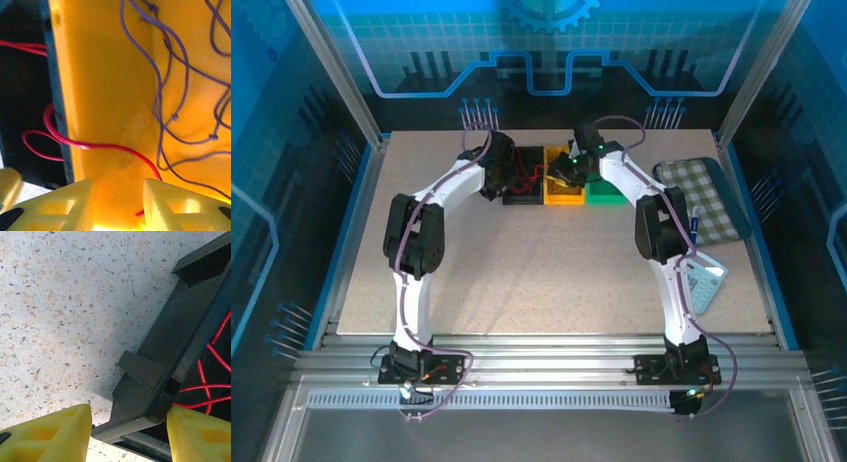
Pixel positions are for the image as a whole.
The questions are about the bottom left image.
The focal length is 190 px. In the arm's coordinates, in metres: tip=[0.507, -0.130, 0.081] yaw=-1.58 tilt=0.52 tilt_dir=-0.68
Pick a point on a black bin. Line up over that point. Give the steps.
Black bin: at (184, 322)
Spot straight below the gripper: (128, 415)
Error right in the image ≈ 0.038 m
Error up in the image ≈ 0.047 m
Image right, in the arm's axes = (cos(yaw), sin(yaw)) = (cos(-1.58), sin(-1.58)) = (-0.009, -1.000)
Image up, in the arm's axes = (-sin(yaw), cos(yaw)) = (1.000, -0.009)
Move = error right * image right + error up * image up = 0.038 * (-0.009, -1.000) + 0.047 * (1.000, -0.009) = (0.047, -0.038) m
Target = tip + move = (0.507, -0.130) + (0.047, -0.038) = (0.554, -0.168) m
Distance to move = sqrt(0.047^2 + (-0.038)^2) = 0.060 m
Lined up to begin with (within 0.02 m)? 0.060 >= 0.02, so no
